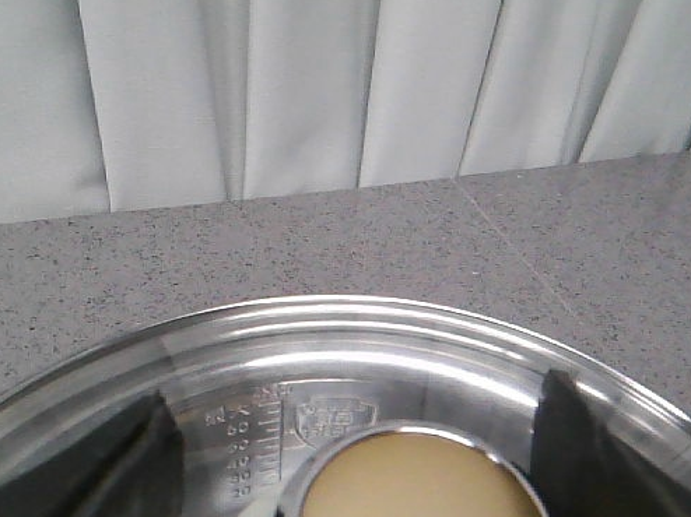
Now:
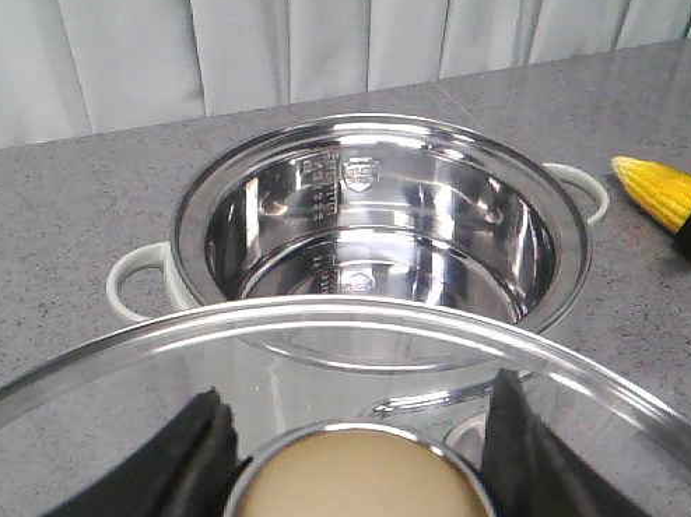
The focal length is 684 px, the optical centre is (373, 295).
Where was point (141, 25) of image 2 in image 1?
[1, 76]
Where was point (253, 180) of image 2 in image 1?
hidden
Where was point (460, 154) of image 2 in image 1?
hidden
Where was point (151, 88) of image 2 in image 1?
[21, 170]
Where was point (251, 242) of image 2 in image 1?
out of view
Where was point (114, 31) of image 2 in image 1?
out of view
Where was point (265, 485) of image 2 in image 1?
moved
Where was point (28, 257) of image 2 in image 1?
out of view
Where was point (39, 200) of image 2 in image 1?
out of view
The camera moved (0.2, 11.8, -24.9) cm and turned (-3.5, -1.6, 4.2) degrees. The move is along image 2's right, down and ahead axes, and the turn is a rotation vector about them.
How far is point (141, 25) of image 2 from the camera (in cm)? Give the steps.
Match in image 1: (1, 76)
Lens distortion: small
Without the rotation = (1, 76) rotated by (3.5, 1.6, -4.2) degrees = (2, 60)
Disparity in x = 2 - 141 = -139 px
Pixels from centre = 2 - 373 = -371 px
Depth = (focal length * move right - pixels from centre * move ahead) / disparity = (684 * 0.2 - (-371) * (-24.9)) / (-139) = (136.8 - 9237.9) / (-139) = -9101.1 / (-139) = 65.5 cm
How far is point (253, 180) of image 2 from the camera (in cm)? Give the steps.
Match in image 1: hidden, so can't triangulate
Estimated depth: about 44.4 cm
